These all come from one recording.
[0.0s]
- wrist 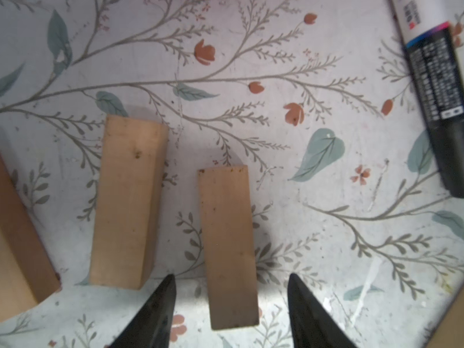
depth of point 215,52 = 0.10 meters
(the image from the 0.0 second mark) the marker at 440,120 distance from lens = 0.10 meters
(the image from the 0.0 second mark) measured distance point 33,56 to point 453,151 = 0.22 meters
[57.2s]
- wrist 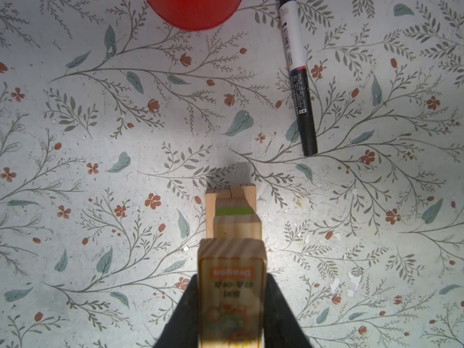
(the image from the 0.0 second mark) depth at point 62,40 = 0.10 meters
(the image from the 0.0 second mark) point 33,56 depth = 0.10 meters
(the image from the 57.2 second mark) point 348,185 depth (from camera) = 0.23 meters
